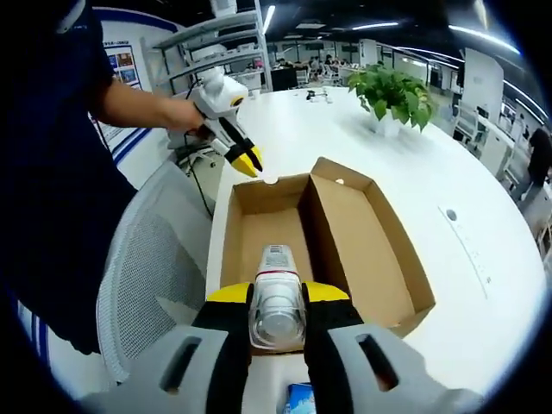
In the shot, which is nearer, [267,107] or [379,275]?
[379,275]

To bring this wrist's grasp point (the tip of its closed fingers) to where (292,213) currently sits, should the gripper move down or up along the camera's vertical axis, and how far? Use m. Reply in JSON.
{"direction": "up", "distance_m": 0.035}

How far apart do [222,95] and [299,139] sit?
452 mm

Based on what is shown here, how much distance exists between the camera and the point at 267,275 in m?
0.106

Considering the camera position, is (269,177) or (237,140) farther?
(269,177)

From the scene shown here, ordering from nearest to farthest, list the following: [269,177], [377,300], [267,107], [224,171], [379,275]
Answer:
[377,300]
[379,275]
[269,177]
[224,171]
[267,107]

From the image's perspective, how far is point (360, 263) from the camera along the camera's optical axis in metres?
0.222

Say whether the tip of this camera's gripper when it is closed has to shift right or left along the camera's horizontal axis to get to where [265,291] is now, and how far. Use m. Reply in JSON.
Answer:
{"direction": "left", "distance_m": 0.018}

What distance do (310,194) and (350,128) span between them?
0.531 meters

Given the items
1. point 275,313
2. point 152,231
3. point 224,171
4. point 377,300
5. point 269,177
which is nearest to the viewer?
point 275,313

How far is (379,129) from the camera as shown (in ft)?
2.011

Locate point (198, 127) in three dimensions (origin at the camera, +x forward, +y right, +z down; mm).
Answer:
(272, -134, -133)

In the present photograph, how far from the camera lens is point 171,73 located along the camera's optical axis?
2002 mm

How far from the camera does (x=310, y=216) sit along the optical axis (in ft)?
1.193

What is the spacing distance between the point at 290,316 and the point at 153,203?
1.133ft

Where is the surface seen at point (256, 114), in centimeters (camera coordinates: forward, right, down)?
(97.8, -11.9, -53.2)

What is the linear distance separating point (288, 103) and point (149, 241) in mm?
1162

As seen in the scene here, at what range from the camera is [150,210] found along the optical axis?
29.3 cm

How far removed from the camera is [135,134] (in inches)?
57.37

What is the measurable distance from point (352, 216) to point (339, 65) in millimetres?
6508

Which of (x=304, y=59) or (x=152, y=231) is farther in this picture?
(x=304, y=59)

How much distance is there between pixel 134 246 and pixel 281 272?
28.4 cm

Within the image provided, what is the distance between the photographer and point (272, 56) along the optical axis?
4724mm

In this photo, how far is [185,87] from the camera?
2.523 meters

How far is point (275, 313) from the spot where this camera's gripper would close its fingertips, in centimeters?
5.5

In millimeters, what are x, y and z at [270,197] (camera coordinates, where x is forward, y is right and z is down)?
(371, -13, -15)

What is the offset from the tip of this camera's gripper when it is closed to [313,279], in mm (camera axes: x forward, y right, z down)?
(153, 50, 71)
